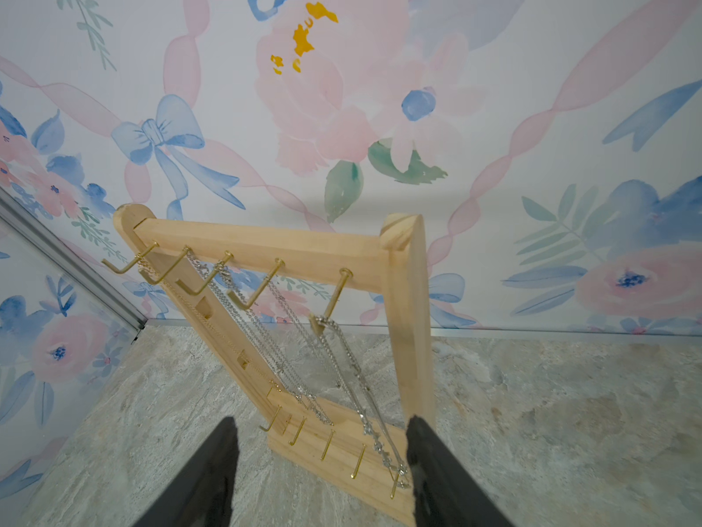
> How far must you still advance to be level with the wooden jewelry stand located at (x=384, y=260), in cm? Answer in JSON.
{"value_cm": 4.5}
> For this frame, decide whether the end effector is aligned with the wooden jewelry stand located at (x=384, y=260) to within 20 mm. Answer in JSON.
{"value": false}
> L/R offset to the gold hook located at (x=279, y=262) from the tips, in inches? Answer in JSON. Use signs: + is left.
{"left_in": 1.0}
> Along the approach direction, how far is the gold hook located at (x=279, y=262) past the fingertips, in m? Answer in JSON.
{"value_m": 0.078}
